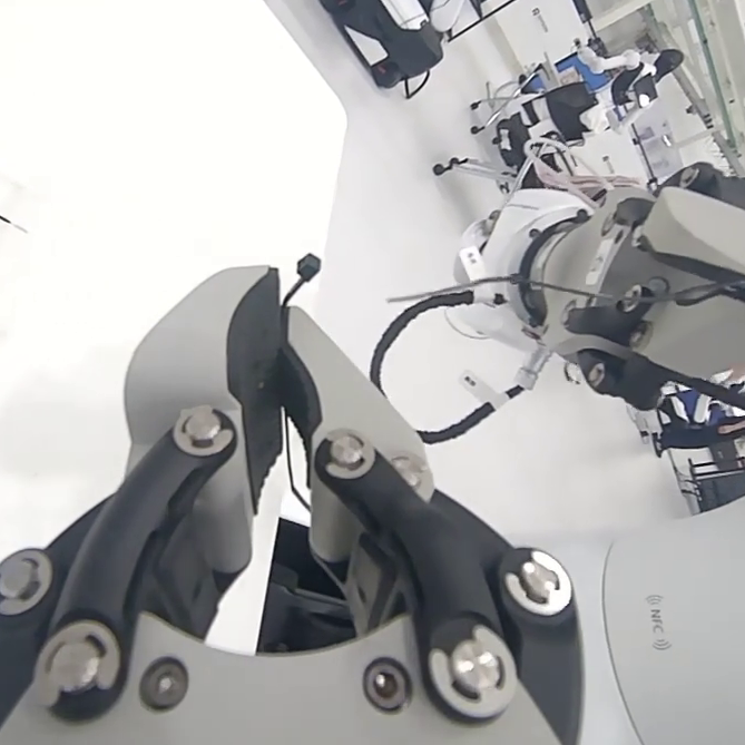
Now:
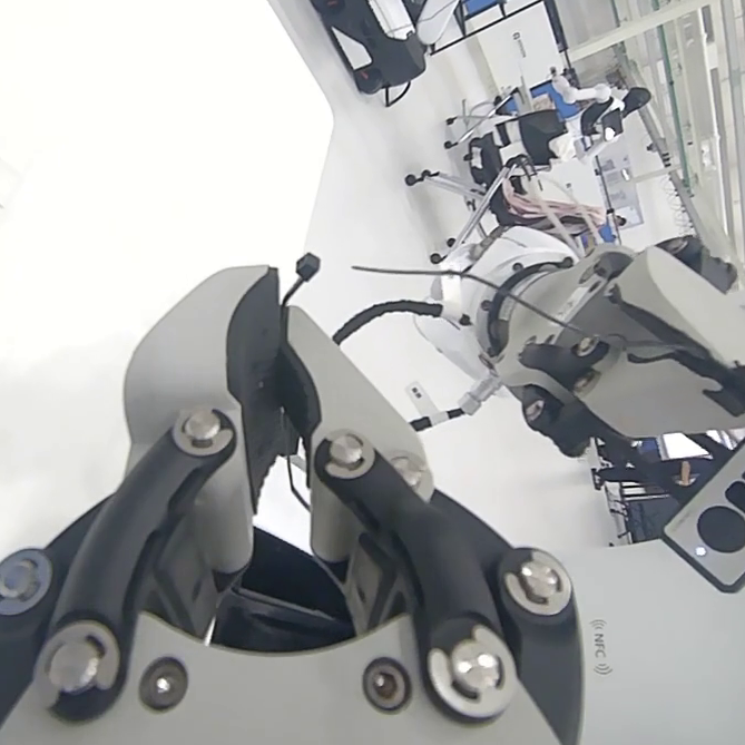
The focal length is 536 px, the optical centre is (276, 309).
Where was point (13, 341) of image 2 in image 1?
[48, 356]
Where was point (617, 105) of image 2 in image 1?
[648, 70]
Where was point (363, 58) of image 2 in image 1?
[379, 53]
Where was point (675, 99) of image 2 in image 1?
[711, 57]
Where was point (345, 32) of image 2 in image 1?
[358, 30]
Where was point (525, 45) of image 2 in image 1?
[545, 19]
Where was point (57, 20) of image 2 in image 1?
[66, 53]
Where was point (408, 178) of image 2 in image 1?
[435, 168]
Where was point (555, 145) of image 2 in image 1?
[586, 118]
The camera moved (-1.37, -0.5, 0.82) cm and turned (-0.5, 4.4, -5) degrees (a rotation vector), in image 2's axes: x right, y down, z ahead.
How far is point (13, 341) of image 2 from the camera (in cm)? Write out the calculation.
Match in image 1: (48, 356)
Lens distortion: small
Without the rotation = (48, 356) rotated by (0.5, -4.4, 5) degrees = (-5, 330)
Parallax in x = -5 - 13 = -18 px
Pixels from centre = -5 - 276 = -281 px
Depth = (focal length · move right - pixels from centre · move ahead) / parallax = (536 · (-1.37) - (-281) · 0.82) / (-18) = (-734.32 - (-230.42)) / (-18) = -503.9 / (-18) = 28.0 cm
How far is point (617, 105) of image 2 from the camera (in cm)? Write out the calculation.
Match in image 1: (648, 70)
Lens distortion: too large to triangulate
Estimated depth ≈ 366.9 cm
